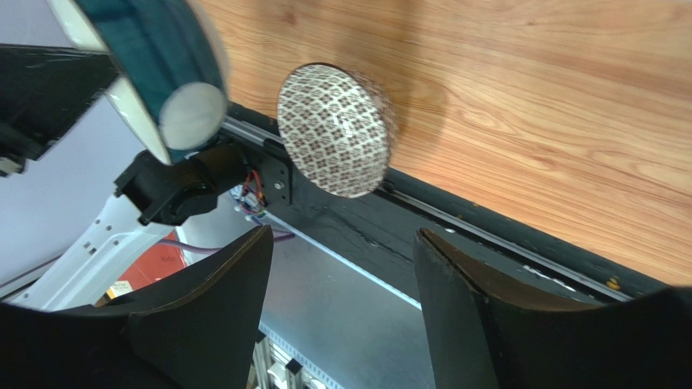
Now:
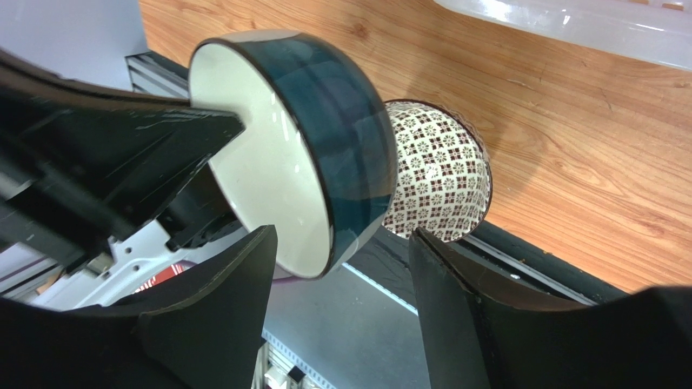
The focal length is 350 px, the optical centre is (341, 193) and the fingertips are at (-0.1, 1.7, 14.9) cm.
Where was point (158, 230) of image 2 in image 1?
[130, 207]
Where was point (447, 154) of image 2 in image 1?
[355, 110]
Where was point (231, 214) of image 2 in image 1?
[195, 190]
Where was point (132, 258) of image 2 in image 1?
[112, 234]
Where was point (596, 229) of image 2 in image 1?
[503, 171]
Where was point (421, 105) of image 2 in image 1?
[322, 66]
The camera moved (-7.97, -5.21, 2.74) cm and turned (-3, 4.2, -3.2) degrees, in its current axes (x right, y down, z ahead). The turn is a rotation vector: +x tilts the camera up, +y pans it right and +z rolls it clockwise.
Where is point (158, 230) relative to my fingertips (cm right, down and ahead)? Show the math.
Same point in image 1: (130, 207)
Lens distortion: small
With the camera's turn undone = (130, 207) rotated by (3, -4.2, 3.2) degrees = (93, 176)
Shift in x = 93 - 158 = -65 px
Pixels from centre = 93 - 341 = -248 px
Depth = (focal length * move right - pixels from centre * move ahead) / shift = (350 * (-7.97) - (-248) * 2.74) / (-65) = (-2789.5 - (-679.52)) / (-65) = -2109.98 / (-65) = 32.5 cm
Right of the camera = (x - centre x) * depth / focal length = (158 - 341) * 32.5 / 350 = -17.0 cm
Down from the camera = (y - centre y) * depth / focal length = (230 - 193) * 32.5 / 350 = 3.4 cm
From the fingertips = (right, down, depth) - fingertips = (-17.0, 3.4, 32.5) - (-0.1, 1.7, 14.9) = (-16.9, 1.7, 17.6) cm
Would closing now pinch that exact spot? no
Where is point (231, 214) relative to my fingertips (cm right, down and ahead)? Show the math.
Same point in image 1: (195, 190)
Lens distortion: small
With the camera's turn undone = (195, 190) rotated by (3, -4.2, 3.2) degrees = (164, 162)
Shift in x = 164 - 231 = -67 px
Pixels from centre = 164 - 341 = -177 px
Depth = (focal length * move right - pixels from centre * move ahead) / shift = (350 * (-7.97) - (-177) * 2.74) / (-67) = (-2789.5 - (-484.98)) / (-67) = -2304.52 / (-67) = 34.4 cm
Right of the camera = (x - centre x) * depth / focal length = (231 - 341) * 34.4 / 350 = -10.8 cm
Down from the camera = (y - centre y) * depth / focal length = (214 - 193) * 34.4 / 350 = 2.1 cm
From the fingertips = (right, down, depth) - fingertips = (-10.8, 2.1, 34.4) - (-0.1, 1.7, 14.9) = (-10.7, 0.4, 19.5) cm
Would closing now pinch that exact spot? no
